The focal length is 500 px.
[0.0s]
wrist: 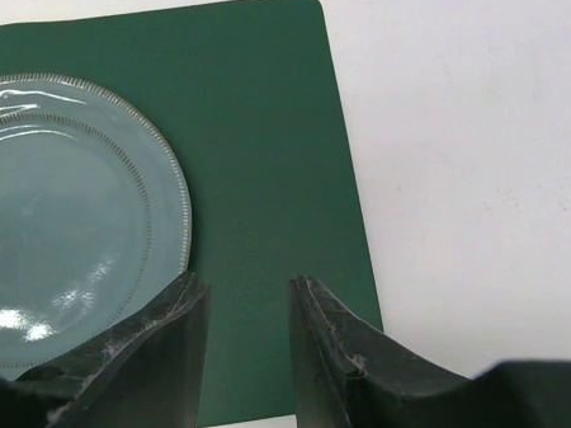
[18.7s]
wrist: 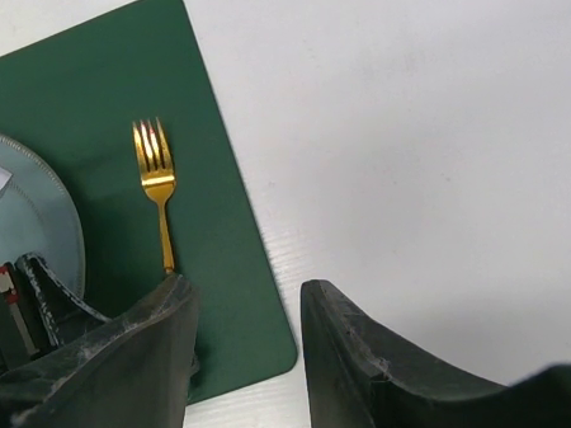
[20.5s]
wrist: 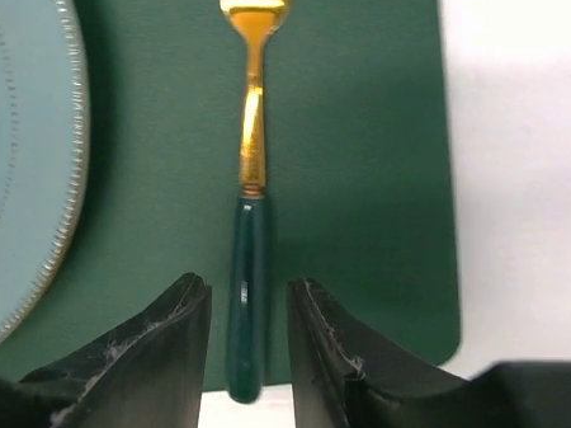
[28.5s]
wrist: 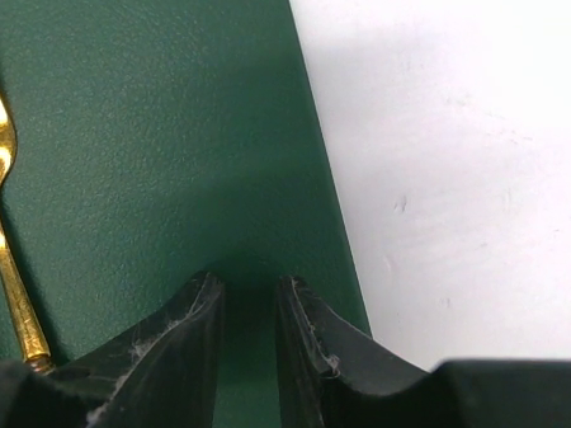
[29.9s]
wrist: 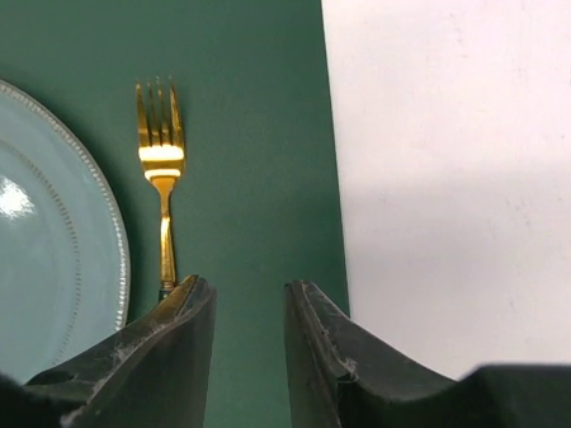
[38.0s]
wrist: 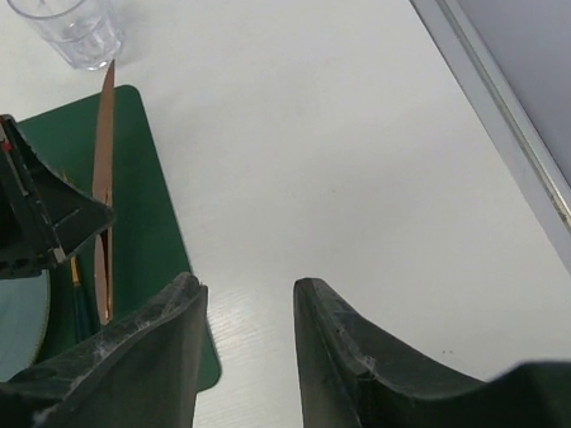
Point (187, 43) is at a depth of 49.8 cm.
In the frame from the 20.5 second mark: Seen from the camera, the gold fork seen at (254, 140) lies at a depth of 17.6 cm.
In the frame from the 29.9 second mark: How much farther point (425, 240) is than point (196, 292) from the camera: 16.4 cm.
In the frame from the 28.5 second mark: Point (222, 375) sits 15.6 cm from the camera.
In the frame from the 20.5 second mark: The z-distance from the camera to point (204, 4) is 16.9 cm.
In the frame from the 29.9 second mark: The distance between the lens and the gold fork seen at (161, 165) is 27.0 cm.
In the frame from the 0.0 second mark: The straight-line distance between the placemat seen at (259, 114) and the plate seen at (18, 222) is 18.0 cm.
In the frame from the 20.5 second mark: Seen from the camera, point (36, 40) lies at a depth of 15.6 cm.
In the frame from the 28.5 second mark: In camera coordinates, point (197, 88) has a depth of 14.2 cm.
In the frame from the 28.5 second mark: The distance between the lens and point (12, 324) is 14.0 cm.
